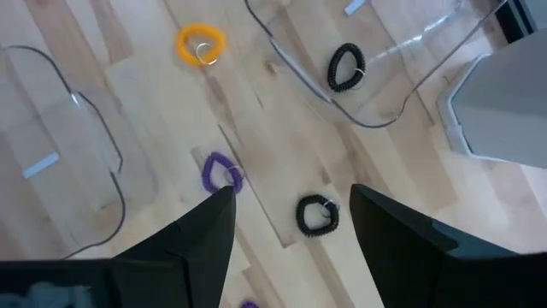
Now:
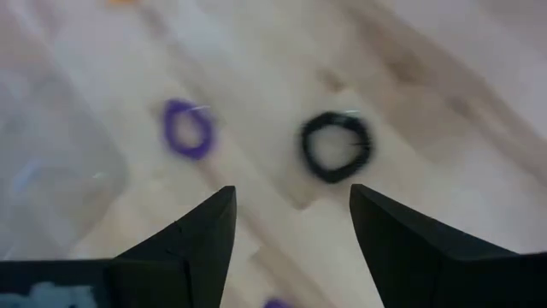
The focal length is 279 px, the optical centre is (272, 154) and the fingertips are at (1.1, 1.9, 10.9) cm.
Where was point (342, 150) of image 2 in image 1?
[319, 218]
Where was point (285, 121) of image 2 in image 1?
[290, 191]
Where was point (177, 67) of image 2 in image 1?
[226, 130]
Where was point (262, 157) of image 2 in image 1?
[269, 209]
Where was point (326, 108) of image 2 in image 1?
[317, 192]
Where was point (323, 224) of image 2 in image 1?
[295, 259]
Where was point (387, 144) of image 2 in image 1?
[344, 222]
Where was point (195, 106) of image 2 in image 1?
[231, 162]
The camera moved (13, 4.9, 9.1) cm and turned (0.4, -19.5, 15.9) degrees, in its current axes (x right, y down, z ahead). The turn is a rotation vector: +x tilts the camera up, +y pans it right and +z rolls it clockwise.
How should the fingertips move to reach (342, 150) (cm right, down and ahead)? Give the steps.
Same point in image 1: (319, 218)
Lens distortion: small
With the camera's turn undone = (319, 218) rotated by (-0.4, 19.5, -15.9) degrees = (445, 197)
Parallax in x = 445 - 342 = 103 px
Pixels from centre = 445 - 272 = 173 px
Depth = (focal length · move right - pixels from centre · move ahead) / parallax = (279 · 13 - 173 · 9.1) / 103 = (3627 - 1574.3) / 103 = 2052.7 / 103 = 19.9 cm
Right of the camera = (x - centre x) · depth / focal length = (342 - 272) · 19.9 / 279 = 5.0 cm
Down from the camera = (y - centre y) · depth / focal length = (150 - 154) · 19.9 / 279 = -0.3 cm
Offset = (right, down, depth) - fingertips = (5.0, -0.3, 19.9) - (1.1, 1.9, 10.9) = (3.9, -2.2, 9.0) cm
Between the fingers? no
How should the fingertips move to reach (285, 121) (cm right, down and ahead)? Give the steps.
Same point in image 1: (290, 191)
Lens distortion: small
With the camera's turn undone = (290, 191) rotated by (-0.4, 19.5, -15.9) degrees = (401, 175)
Parallax in x = 401 - 285 = 116 px
Pixels from centre = 401 - 272 = 129 px
Depth = (focal length · move right - pixels from centre · move ahead) / parallax = (279 · 13 - 129 · 9.1) / 116 = (3627 - 1173.9) / 116 = 2453.1 / 116 = 21.1 cm
Right of the camera = (x - centre x) · depth / focal length = (285 - 272) · 21.1 / 279 = 1.0 cm
Down from the camera = (y - centre y) · depth / focal length = (121 - 154) · 21.1 / 279 = -2.5 cm
Offset = (right, down, depth) - fingertips = (1.0, -2.5, 21.1) - (1.1, 1.9, 10.9) = (-0.1, -4.4, 10.2) cm
Between the fingers? no
